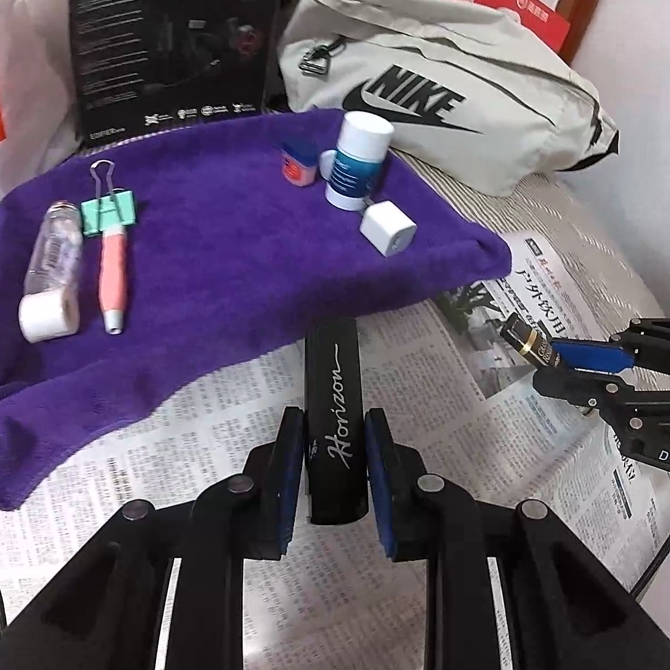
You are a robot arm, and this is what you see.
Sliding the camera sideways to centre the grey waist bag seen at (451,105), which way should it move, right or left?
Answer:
right
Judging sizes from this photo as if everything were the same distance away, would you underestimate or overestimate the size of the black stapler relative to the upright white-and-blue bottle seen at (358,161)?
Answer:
overestimate
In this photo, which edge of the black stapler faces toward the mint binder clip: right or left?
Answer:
left
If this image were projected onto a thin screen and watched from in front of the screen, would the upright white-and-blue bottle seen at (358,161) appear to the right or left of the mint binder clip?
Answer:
right
